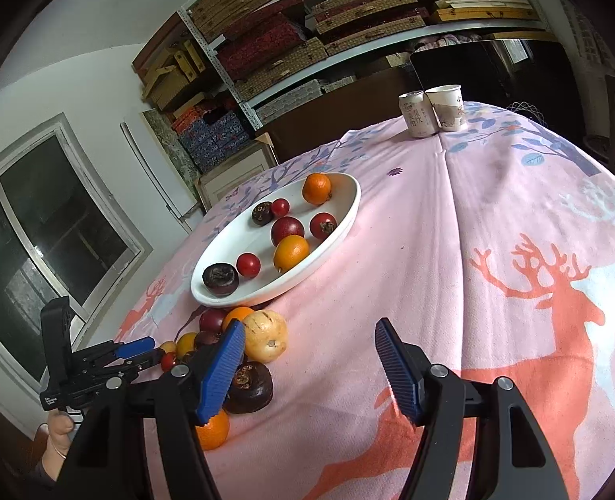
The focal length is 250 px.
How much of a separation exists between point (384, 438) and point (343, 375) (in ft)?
0.177

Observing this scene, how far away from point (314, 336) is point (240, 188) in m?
0.678

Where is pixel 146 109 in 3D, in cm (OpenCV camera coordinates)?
(-116.6, -102.6, 126.9)

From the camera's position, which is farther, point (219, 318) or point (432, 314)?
point (219, 318)

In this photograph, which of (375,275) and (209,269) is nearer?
(375,275)

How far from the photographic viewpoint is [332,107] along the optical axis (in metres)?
1.102

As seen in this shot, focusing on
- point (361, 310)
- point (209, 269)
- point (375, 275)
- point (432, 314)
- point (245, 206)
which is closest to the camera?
point (432, 314)

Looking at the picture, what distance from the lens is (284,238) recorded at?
0.813ft

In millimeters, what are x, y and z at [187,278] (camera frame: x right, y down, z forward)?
(-225, 51, 418)

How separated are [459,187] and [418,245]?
10.3 centimetres

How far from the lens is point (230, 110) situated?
1.333m

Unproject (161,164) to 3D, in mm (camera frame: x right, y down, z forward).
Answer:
(-990, -591, 1375)

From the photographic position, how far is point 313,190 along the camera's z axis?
331 mm

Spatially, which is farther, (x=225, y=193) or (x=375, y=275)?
(x=225, y=193)

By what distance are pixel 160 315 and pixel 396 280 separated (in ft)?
1.275

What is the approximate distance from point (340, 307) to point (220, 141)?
5.253 ft

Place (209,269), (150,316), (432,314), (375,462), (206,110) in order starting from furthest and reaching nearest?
(206,110) → (150,316) → (209,269) → (432,314) → (375,462)

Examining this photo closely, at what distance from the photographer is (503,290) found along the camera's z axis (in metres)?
0.126

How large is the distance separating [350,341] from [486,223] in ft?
0.517

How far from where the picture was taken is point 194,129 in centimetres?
142.9

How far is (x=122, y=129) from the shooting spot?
111.7cm

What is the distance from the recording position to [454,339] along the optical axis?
0.125 meters

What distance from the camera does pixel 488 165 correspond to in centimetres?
22.9
